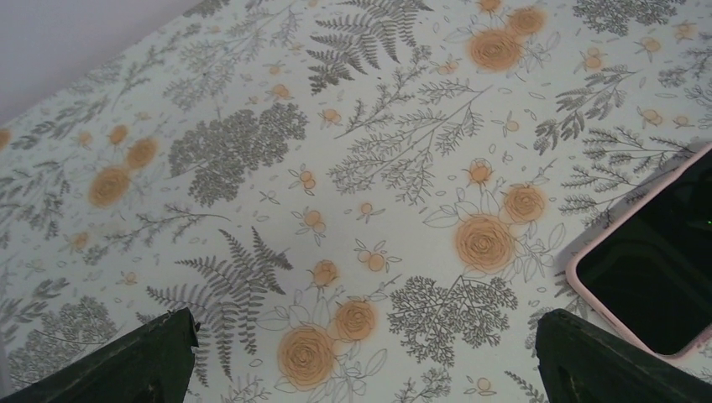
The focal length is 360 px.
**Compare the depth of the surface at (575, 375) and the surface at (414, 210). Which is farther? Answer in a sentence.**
The surface at (414, 210) is deeper.

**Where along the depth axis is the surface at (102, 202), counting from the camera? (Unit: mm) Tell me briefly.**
Close to 321 millimeters.

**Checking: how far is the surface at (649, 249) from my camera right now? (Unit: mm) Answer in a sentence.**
It's 228 millimeters away.

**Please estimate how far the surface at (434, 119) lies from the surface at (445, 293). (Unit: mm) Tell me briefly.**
139 millimeters or so.

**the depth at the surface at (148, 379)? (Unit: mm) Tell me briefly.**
77 millimeters, roughly.

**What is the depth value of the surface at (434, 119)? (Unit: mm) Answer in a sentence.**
That's 297 millimeters.

